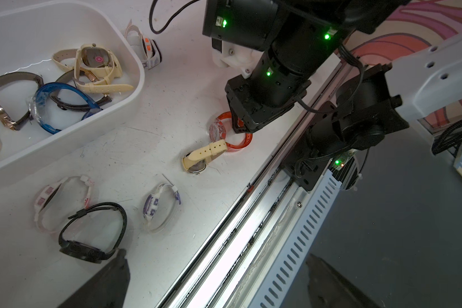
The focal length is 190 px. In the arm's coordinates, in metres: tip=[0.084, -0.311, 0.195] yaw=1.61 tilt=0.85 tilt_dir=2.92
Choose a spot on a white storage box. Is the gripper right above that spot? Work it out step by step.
White storage box: pixel (120, 118)
Where the gripper would land: (179, 246)
Error right in the image ≈ -0.093 m
Error up in the image ≈ 0.155 m
Image right, in the arm's axes = (cos(yaw), sin(yaw)) = (cos(1.61), sin(1.61)) = (-0.039, 0.999)
Image up, in the arm's axes = (-sin(yaw), cos(yaw)) = (-0.999, -0.039)
Move = error right × image right + error up × image up = -0.093 × (-0.039, 0.999) + 0.155 × (-0.999, -0.039) = (-0.151, -0.099) m
New position = tip + move = (0.084, -0.311) + (-0.151, -0.099) = (-0.067, -0.410) m
Length of the move = √((-0.151)² + (-0.099)²) = 0.181 m
Lined up (within 0.02 m)? 0.181 ≥ 0.02, so no
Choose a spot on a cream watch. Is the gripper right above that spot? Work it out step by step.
Cream watch: pixel (201, 155)
Where the gripper would land: (179, 246)
Error right in the image ≈ 0.017 m
Error up in the image ≈ 0.106 m
Image right, in the arm's axes = (cos(yaw), sin(yaw)) = (cos(1.61), sin(1.61)) = (-0.039, 0.999)
Image up, in the arm's axes = (-sin(yaw), cos(yaw)) = (-0.999, -0.039)
Move = error right × image right + error up × image up = 0.017 × (-0.039, 0.999) + 0.106 × (-0.999, -0.039) = (-0.107, 0.013) m
New position = tip + move = (0.084, -0.311) + (-0.107, 0.013) = (-0.023, -0.298) m
Length of the move = √((-0.107)² + 0.013²) = 0.108 m
Lined up (within 0.02 m)? 0.108 ≥ 0.02, so no
